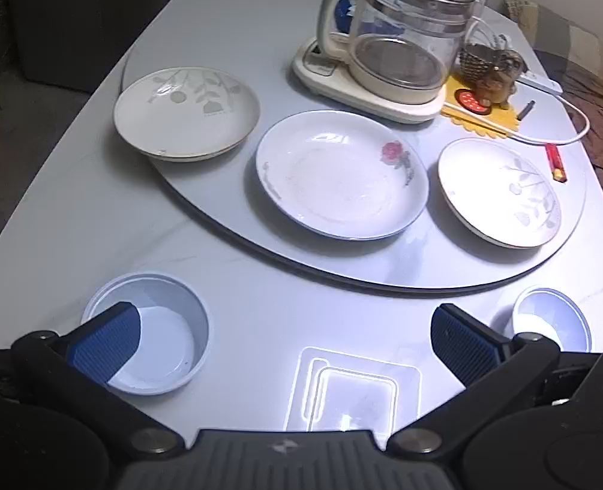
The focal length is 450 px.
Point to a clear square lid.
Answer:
[357, 393]

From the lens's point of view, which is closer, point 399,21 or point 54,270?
point 54,270

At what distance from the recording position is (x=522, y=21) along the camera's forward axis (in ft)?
5.076

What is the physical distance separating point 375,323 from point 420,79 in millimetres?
339

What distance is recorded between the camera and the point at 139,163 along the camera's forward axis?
539 millimetres

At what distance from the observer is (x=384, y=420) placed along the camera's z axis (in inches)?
15.83

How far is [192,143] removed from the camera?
0.543 metres

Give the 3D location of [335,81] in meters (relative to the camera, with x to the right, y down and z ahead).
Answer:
(0.050, -0.231, 0.609)

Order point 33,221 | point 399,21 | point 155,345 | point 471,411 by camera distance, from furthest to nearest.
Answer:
point 399,21, point 33,221, point 155,345, point 471,411

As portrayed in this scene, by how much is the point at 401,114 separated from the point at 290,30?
0.309 metres

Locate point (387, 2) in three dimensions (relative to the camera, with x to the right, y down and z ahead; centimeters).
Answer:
(11.1, -30.2, 49.9)

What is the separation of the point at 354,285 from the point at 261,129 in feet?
0.800

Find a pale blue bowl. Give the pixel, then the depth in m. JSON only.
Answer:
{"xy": [159, 341], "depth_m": 0.412}

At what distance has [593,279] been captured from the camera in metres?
0.545

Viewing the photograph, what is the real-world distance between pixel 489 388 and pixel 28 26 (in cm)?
204.2

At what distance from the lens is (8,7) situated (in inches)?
58.02

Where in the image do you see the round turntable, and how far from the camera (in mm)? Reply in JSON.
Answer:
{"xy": [347, 270], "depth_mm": 471}

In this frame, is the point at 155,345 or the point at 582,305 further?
the point at 582,305

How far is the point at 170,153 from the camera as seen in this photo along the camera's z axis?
505mm

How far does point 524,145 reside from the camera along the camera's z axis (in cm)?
65.9
